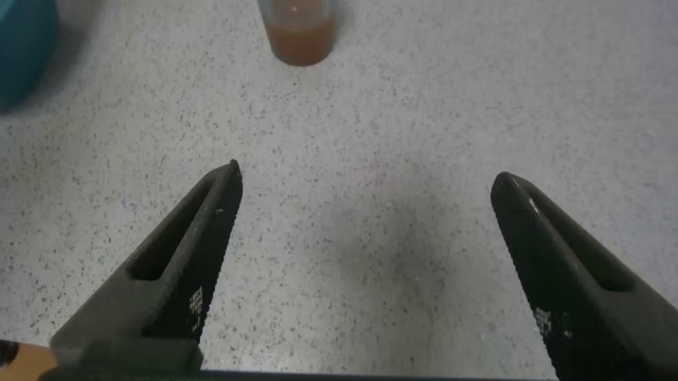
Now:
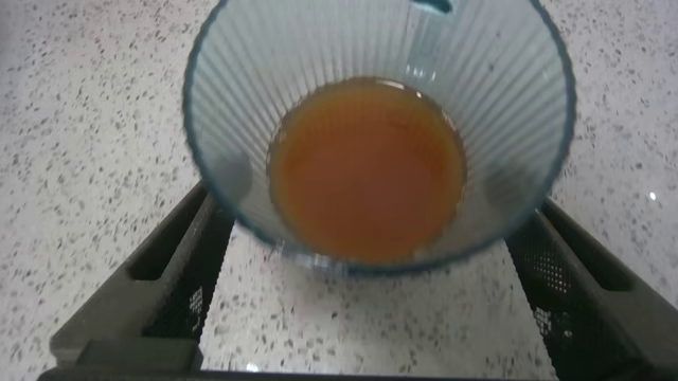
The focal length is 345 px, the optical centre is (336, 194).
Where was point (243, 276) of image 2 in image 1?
[250, 75]
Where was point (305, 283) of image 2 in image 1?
[279, 74]
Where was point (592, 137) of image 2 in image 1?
[401, 11]
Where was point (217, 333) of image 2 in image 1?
[242, 96]
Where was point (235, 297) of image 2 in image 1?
[248, 83]
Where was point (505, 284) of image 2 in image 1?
[367, 65]
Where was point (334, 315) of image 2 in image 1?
[294, 84]
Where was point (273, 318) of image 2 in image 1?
[267, 88]
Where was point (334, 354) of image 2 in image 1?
[296, 96]
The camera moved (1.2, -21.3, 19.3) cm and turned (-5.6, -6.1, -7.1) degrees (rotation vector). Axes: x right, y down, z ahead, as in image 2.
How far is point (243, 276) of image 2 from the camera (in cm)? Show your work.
Match in image 1: (250, 75)
Lens distortion: small
Corrected for the turn = (250, 75) rotated by (5.6, 6.1, 7.1) degrees = (303, 31)
Disparity in y = 31 - 276 = -245 px
Pixels from centre = 31 - 194 = -163 px
Depth = (focal length * move down - pixels from centre * move ahead) / disparity = (345 * (-21.3) - (-163) * 19.3) / (-245) = (-7348.5 - (-3145.9)) / (-245) = -4202.6 / (-245) = 17.2 cm
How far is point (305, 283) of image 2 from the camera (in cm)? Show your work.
Match in image 1: (279, 74)
Lens distortion: small
Corrected for the turn = (279, 74) rotated by (5.6, 6.1, 7.1) degrees = (332, 32)
Disparity in y = 32 - 283 = -251 px
Pixels from centre = 32 - 194 = -162 px
Depth = (focal length * move down - pixels from centre * move ahead) / disparity = (345 * (-21.3) - (-162) * 19.3) / (-251) = (-7348.5 - (-3126.6)) / (-251) = -4221.9 / (-251) = 16.8 cm
